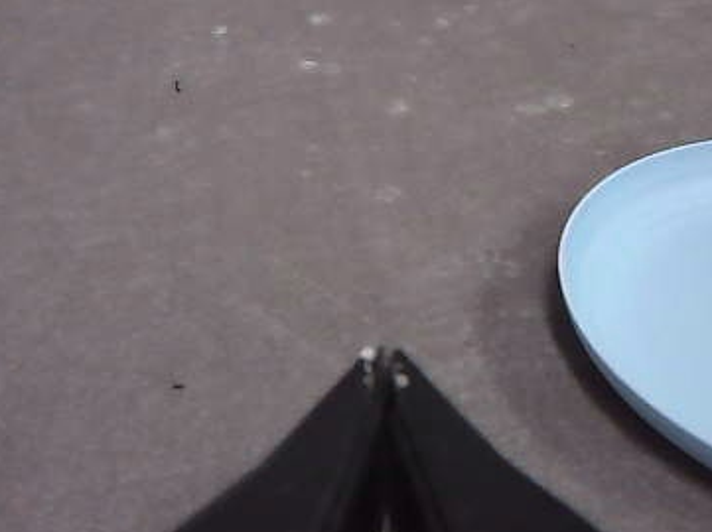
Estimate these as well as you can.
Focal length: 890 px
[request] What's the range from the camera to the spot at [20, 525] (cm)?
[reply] About 27.1 cm.
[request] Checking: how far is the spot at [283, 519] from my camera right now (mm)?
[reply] I'd estimate 86 mm.
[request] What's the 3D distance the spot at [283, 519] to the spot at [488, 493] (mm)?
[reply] I get 20 mm.
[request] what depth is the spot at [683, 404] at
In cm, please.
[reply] Its depth is about 28.9 cm.
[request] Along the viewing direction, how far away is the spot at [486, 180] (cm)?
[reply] The spot at [486, 180] sits about 41.3 cm away.
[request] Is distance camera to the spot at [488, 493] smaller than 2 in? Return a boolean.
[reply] false
